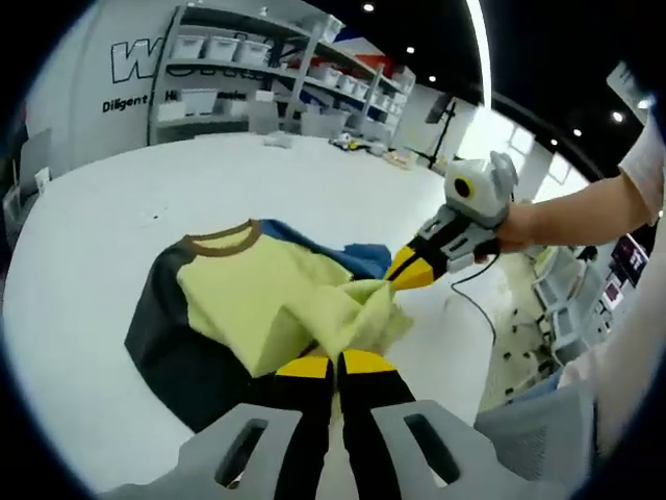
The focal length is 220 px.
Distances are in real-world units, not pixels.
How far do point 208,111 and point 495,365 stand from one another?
3408 millimetres

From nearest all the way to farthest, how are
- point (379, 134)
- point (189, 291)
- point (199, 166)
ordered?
point (189, 291)
point (199, 166)
point (379, 134)

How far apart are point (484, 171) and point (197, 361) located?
13.72 inches

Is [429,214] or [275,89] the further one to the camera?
[275,89]

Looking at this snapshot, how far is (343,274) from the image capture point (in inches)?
12.48

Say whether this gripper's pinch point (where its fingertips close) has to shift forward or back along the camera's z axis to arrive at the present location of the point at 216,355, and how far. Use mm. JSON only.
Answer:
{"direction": "forward", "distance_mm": 56}

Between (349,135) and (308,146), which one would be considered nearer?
(308,146)

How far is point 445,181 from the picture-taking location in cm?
23.5

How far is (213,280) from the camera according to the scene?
252 mm

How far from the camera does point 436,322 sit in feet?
1.04

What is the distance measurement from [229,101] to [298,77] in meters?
0.77

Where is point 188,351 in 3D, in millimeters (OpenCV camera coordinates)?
(-150, 103, 169)

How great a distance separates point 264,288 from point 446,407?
0.28 metres

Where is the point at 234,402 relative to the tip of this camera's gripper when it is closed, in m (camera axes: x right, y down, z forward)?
(-0.091, 0.088, 0.025)

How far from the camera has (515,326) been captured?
1640mm

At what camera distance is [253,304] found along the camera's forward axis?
0.25 metres

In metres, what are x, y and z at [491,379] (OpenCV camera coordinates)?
(1.126, 0.947, 1.106)

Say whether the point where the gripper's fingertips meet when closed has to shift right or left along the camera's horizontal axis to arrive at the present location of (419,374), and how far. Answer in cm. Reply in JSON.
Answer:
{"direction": "right", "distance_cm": 10.8}

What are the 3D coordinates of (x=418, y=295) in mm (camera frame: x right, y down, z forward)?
(141, 79, 359)

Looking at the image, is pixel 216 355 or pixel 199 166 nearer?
pixel 216 355

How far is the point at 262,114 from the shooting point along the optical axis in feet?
5.87

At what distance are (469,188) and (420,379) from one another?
23.4 centimetres

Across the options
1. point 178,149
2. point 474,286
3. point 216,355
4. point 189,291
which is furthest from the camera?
point 178,149

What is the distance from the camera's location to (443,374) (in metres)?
0.24

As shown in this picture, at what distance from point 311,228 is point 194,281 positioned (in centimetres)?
24.3

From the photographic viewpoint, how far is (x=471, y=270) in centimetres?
49.3

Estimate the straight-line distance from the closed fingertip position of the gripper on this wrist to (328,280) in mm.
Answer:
193
